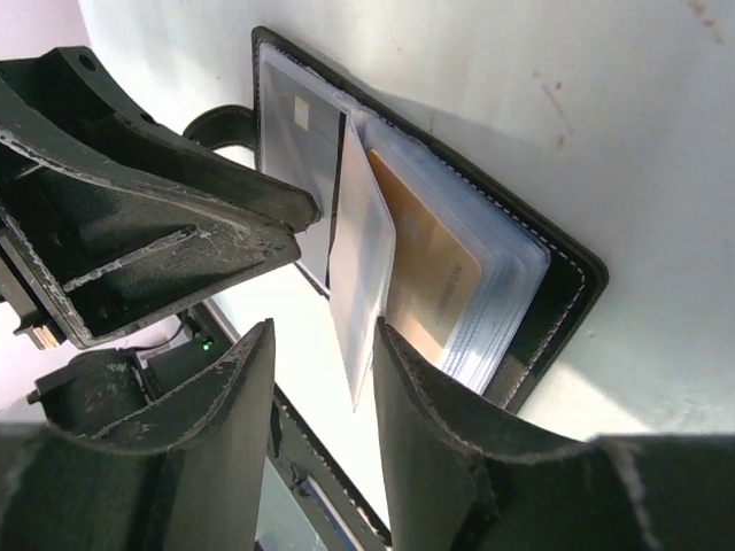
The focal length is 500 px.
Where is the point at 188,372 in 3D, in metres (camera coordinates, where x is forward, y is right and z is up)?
(0.409, -0.152, -0.082)

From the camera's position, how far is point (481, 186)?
0.132 meters

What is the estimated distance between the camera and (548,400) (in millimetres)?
143

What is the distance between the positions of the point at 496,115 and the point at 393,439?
0.079 meters

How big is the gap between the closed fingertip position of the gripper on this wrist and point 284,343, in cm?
17.5

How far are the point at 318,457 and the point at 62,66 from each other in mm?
275

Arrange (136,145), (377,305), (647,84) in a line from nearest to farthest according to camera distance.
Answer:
(647,84)
(377,305)
(136,145)

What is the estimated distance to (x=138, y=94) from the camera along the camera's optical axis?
0.388 metres

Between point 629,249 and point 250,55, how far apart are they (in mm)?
172

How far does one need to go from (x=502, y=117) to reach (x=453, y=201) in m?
0.023

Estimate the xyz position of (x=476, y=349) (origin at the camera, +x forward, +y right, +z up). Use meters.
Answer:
(0.138, 0.029, -0.020)

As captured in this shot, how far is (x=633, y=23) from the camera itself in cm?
9.2

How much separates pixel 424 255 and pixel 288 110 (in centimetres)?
8.8

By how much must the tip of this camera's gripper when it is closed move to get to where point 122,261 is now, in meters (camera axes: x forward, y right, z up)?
(0.013, -0.070, 0.022)

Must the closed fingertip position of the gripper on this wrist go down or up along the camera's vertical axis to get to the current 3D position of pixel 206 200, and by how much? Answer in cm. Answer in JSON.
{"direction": "up", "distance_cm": 4.2}

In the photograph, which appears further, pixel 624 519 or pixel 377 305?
pixel 377 305

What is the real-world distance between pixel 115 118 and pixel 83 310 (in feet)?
0.255

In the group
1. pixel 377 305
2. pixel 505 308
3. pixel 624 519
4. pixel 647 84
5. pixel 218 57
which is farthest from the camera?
pixel 218 57

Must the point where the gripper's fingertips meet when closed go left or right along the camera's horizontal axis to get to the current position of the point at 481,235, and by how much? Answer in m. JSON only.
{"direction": "right", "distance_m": 0.041}

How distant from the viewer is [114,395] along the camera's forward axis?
37.2 centimetres

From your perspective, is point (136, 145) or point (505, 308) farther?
point (136, 145)

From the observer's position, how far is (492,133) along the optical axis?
0.125 meters

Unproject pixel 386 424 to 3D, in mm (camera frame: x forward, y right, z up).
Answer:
(113, 4, -34)

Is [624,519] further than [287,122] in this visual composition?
No

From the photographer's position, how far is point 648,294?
108 millimetres

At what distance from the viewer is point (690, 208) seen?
0.095m

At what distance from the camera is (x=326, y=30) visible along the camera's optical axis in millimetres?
162
